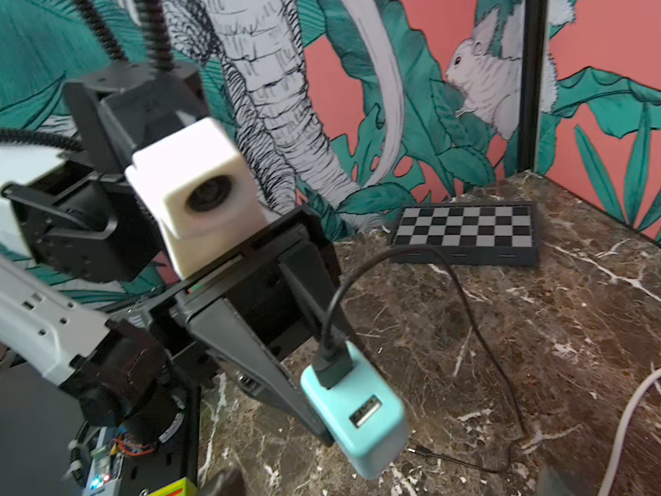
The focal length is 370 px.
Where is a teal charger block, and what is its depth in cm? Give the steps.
Pixel: (359, 408)
Endpoints: (330, 430), (392, 389)
Apparent size = sqrt((392 - 330)^2 + (430 - 389)^2) = 74 px
Physical size: about 2.4 cm
Depth = focal length * physical size / apparent size = 370 * 2.4 / 74 = 12.0 cm
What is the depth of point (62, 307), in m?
0.379
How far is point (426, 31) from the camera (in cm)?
63.7
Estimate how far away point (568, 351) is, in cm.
46.6
